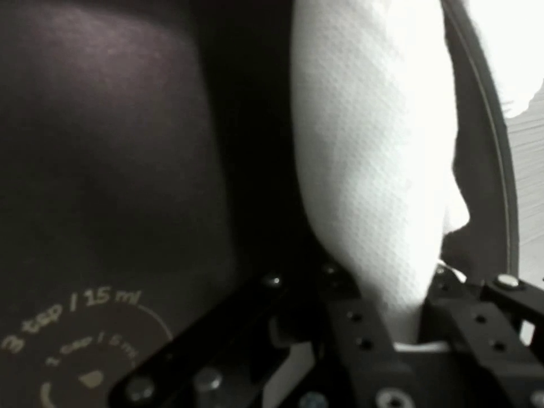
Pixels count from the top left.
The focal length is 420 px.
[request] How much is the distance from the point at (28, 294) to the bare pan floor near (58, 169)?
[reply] about 39 millimetres
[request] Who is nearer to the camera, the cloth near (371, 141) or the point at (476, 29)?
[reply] the cloth near (371, 141)
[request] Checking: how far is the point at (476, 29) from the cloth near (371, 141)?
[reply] about 116 millimetres
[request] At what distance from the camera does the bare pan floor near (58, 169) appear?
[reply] about 126 millimetres
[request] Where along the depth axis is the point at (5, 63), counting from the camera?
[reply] about 115 millimetres
